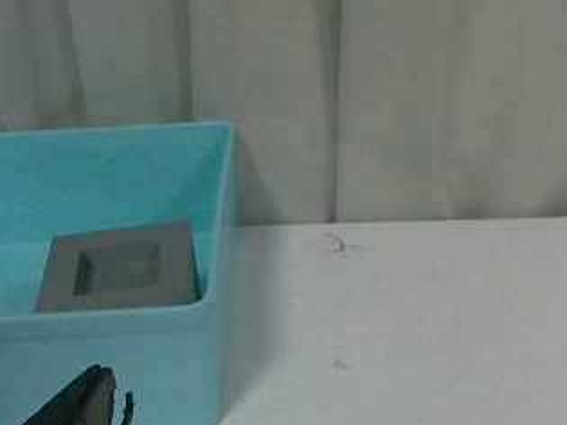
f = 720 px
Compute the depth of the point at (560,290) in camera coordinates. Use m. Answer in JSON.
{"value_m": 0.529}
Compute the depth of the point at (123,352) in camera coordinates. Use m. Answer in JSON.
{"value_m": 0.387}
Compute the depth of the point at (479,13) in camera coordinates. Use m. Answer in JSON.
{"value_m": 0.517}
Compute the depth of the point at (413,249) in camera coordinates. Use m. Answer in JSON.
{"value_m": 0.583}
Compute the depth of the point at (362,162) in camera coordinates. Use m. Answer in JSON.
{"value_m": 0.588}
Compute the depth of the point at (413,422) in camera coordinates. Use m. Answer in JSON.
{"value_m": 0.430}
